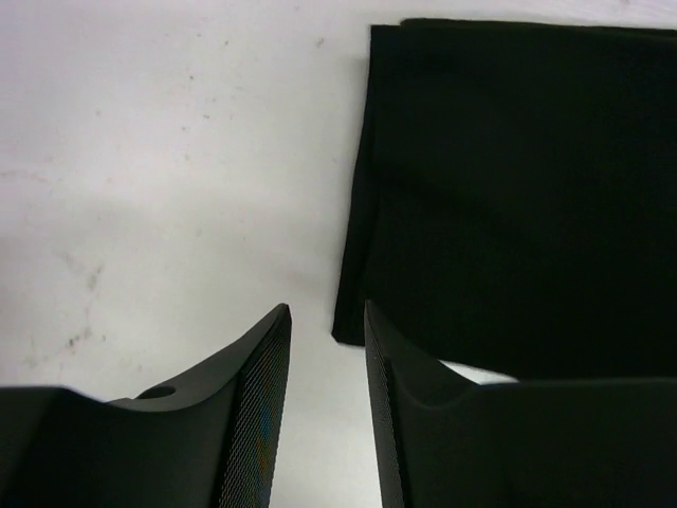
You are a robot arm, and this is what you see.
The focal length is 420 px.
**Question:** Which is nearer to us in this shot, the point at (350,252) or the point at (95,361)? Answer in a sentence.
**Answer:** Depth-wise, of the point at (350,252) and the point at (95,361), the nearer is the point at (350,252).

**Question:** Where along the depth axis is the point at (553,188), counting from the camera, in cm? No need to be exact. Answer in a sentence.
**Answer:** Looking through the camera, the point at (553,188) is about 21 centimeters away.

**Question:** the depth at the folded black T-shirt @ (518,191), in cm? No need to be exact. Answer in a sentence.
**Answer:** The depth at the folded black T-shirt @ (518,191) is 21 centimeters.

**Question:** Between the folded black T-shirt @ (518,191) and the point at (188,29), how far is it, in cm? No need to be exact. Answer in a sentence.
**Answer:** The Euclidean distance from the point at (188,29) to the folded black T-shirt @ (518,191) measures 21 centimeters.

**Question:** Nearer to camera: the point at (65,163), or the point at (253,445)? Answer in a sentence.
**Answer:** The point at (65,163) and the point at (253,445) differ in depth, and the closer of them is the point at (253,445).

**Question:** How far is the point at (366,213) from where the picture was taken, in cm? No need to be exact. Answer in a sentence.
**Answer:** The point at (366,213) has a depth from the camera of 23 centimeters.

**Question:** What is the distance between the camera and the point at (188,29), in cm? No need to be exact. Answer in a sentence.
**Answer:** The picture puts the point at (188,29) at a depth of 24 centimeters.

